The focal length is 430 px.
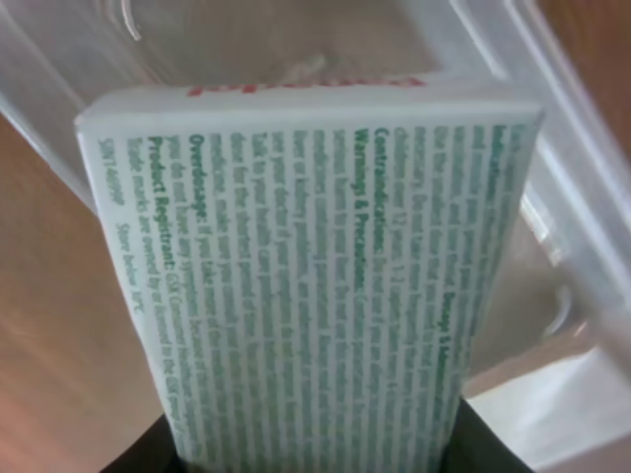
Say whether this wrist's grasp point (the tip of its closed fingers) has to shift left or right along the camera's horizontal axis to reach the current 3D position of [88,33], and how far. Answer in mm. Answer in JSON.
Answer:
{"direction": "left", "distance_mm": 111}

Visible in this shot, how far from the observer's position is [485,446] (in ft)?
0.204

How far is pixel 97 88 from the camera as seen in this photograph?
21.9 centimetres

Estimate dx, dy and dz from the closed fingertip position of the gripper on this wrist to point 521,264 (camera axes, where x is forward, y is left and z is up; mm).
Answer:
(141, -116, 19)

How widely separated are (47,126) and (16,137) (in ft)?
0.070

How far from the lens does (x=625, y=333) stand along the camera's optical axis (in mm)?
247

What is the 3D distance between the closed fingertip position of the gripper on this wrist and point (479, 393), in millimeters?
213

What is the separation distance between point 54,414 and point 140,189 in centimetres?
33.8

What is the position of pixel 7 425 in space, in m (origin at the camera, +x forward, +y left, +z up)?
(0.311, 0.233, -0.143)

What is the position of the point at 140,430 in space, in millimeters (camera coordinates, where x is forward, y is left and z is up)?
(301, 127, -140)

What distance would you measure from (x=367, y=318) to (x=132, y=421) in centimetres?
30.6

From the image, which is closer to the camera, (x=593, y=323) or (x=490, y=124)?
(x=490, y=124)

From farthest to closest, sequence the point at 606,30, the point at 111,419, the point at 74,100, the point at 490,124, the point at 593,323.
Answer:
the point at 111,419
the point at 593,323
the point at 74,100
the point at 606,30
the point at 490,124

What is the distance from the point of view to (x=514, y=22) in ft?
0.642

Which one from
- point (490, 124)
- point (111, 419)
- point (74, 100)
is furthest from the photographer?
point (111, 419)

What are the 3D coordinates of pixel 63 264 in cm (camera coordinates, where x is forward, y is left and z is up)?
(25.8, 15.7, -1.8)

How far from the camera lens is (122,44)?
211 mm

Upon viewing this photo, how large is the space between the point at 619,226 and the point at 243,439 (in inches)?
9.30

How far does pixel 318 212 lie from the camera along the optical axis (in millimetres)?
48

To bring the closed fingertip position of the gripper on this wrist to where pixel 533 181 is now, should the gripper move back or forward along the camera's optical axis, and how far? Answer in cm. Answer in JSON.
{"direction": "forward", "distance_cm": 12.5}

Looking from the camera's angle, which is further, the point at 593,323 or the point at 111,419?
the point at 111,419

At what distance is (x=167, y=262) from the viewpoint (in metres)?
0.050

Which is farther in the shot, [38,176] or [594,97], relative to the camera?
[38,176]

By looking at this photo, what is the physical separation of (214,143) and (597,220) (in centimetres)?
23.9

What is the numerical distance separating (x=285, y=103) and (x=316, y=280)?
2.1 cm

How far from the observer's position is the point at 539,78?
20.3cm

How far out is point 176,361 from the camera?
5.7cm
